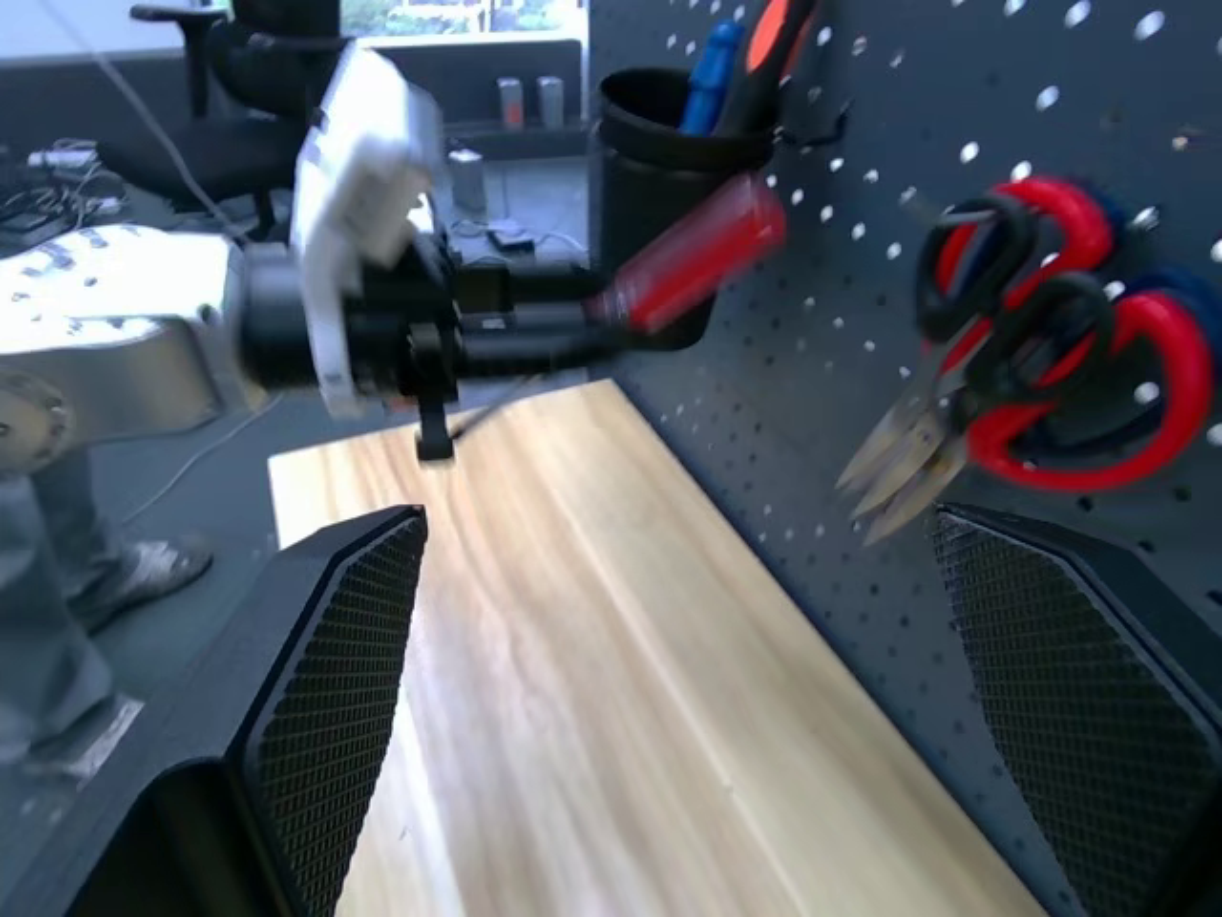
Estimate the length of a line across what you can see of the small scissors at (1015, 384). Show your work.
Actual span ≈ 9.1 cm
Edges: (974, 201), (1039, 488)
Apparent span = sqrt((1039 - 974)^2 + (488 - 201)^2) = 294 px
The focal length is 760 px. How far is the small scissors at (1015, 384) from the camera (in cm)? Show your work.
Distance = focal length * actual span / apparent span = 760 * 9.1 / 294 = 23.5 cm
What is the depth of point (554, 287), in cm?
28.8
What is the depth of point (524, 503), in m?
0.540
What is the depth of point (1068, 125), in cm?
23.3
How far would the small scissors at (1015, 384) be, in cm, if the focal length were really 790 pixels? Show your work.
Distance = focal length * actual span / apparent span = 790 * 9.1 / 294 = 24.5 cm
